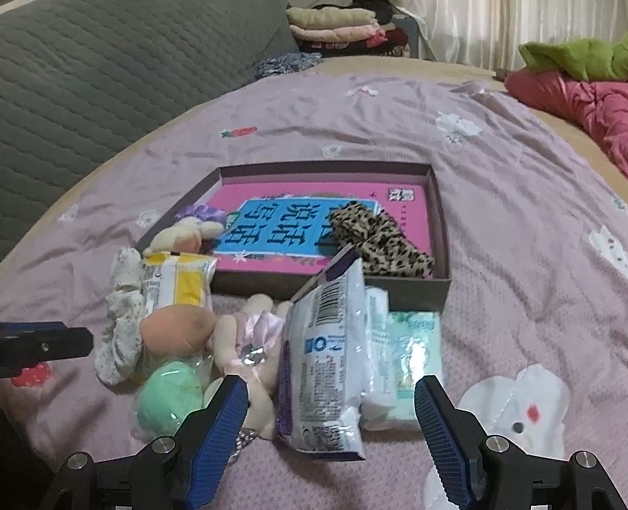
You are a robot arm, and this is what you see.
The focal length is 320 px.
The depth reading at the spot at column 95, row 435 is 0.182 meters.
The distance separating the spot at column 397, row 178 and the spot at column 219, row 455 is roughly 0.386 meters.
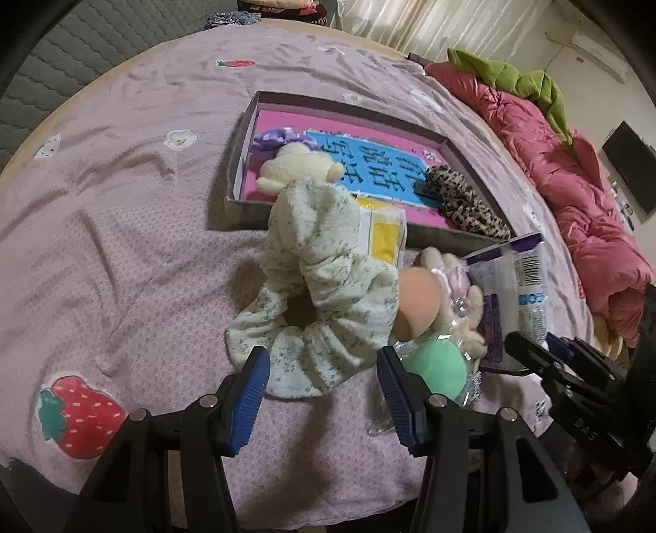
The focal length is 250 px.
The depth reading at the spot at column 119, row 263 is 0.124 meters.
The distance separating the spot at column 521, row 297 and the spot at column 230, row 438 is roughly 0.209 meters.
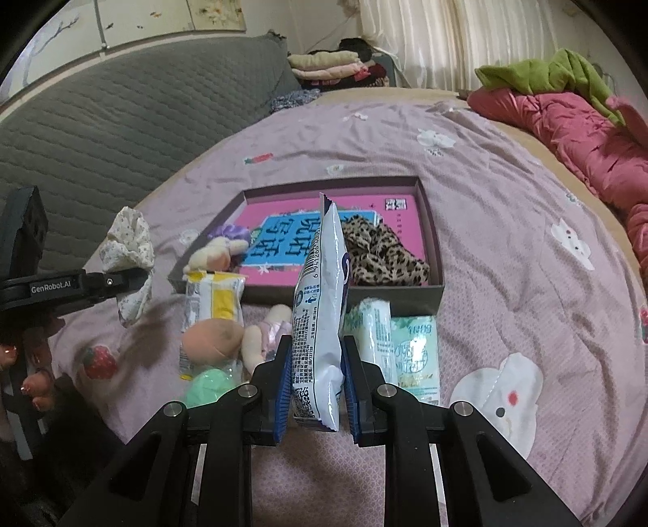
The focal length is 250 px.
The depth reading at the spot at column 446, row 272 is 0.234 meters.
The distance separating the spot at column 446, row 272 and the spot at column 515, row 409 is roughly 0.152 meters.
